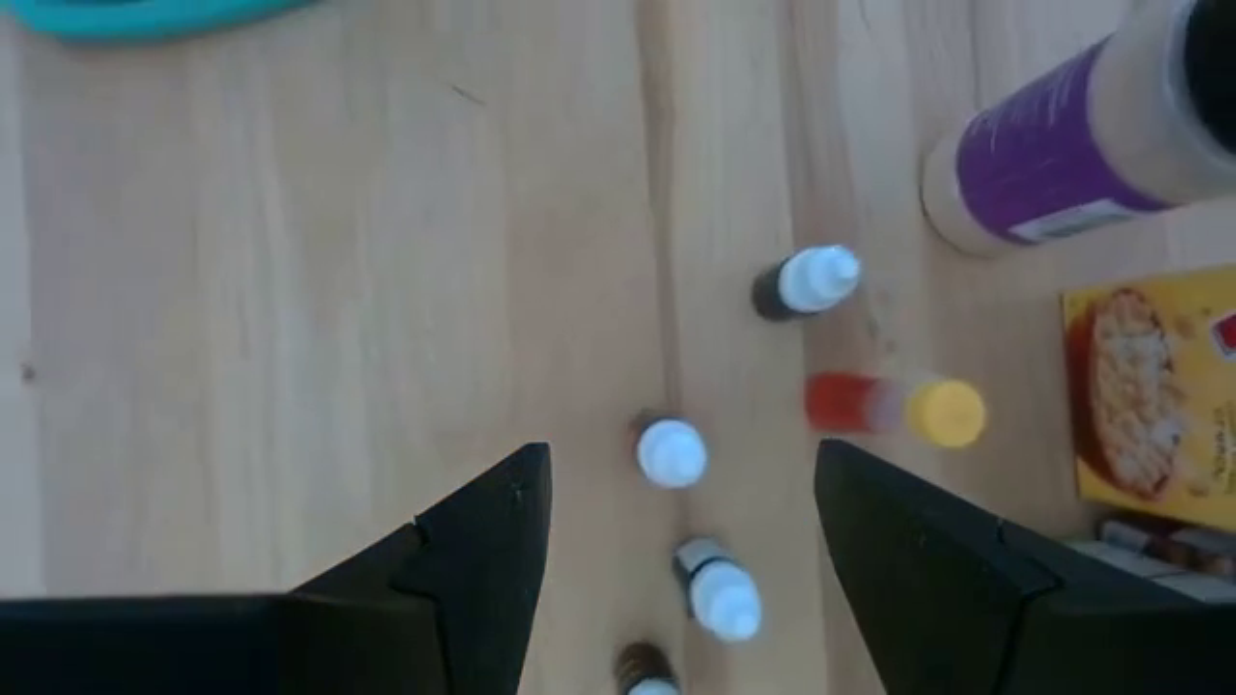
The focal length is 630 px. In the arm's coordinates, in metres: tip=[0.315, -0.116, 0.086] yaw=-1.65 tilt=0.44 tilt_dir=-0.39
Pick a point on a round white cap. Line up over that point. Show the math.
Round white cap: at (671, 452)
Going straight down, the gripper lands at: (615, 434)
Offset right in the picture ~ 0.009 m
Offset up in the picture ~ -0.002 m
Picture right, in the arm's axes = (cos(yaw), sin(yaw)) = (cos(-1.65), sin(-1.65)) = (-0.079, -0.997)
Picture up, in the arm's axes = (-sin(yaw), cos(yaw)) = (0.997, -0.079)
Move = offset right * picture right + offset up * picture up = 0.009 * (-0.079, -0.997) + (-0.002) * (0.997, -0.079) = (-0.003, -0.009) m
New position = tip + move = (0.315, -0.116) + (-0.003, -0.009) = (0.312, -0.125) m
Distance to move = sqrt((-0.003)**2 + (-0.009)**2) = 0.009 m
Lined up to begin with (within 0.02 m)? 0.009 < 0.02, so yes
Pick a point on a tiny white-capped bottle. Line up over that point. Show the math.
Tiny white-capped bottle: at (804, 286)
Going straight down, the gripper lands at: (615, 434)
Offset right in the picture ~ 0.048 m
Offset up in the picture ~ 0.042 m
Picture right, in the arm's axes = (cos(yaw), sin(yaw)) = (cos(-1.65), sin(-1.65)) = (-0.079, -0.997)
Picture up, in the arm's axes = (-sin(yaw), cos(yaw)) = (0.997, -0.079)
Move = offset right * picture right + offset up * picture up = 0.048 * (-0.079, -0.997) + 0.042 * (0.997, -0.079) = (0.038, -0.051) m
New position = tip + move = (0.315, -0.116) + (0.038, -0.051) = (0.353, -0.167) m
Distance to move = sqrt(0.038**2 + (-0.051)**2) = 0.064 m
Lined up to begin with (within 0.02 m)? 0.064 >= 0.02, so no
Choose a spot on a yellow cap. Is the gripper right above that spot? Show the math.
Yellow cap: at (947, 412)
Going straight down, the gripper lands at: (615, 434)
Offset right in the picture ~ 0.070 m
Offset up in the picture ~ 0.008 m
Picture right, in the arm's axes = (cos(yaw), sin(yaw)) = (cos(-1.65), sin(-1.65)) = (-0.079, -0.997)
Picture up, in the arm's axes = (-sin(yaw), cos(yaw)) = (0.997, -0.079)
Move = offset right * picture right + offset up * picture up = 0.070 * (-0.079, -0.997) + 0.008 * (0.997, -0.079) = (0.002, -0.070) m
New position = tip + move = (0.315, -0.116) + (0.002, -0.070) = (0.317, -0.186) m
Distance to move = sqrt(0.002**2 + (-0.070)**2) = 0.070 m
Lined up (within 0.02 m)? 0.070 >= 0.02, so no
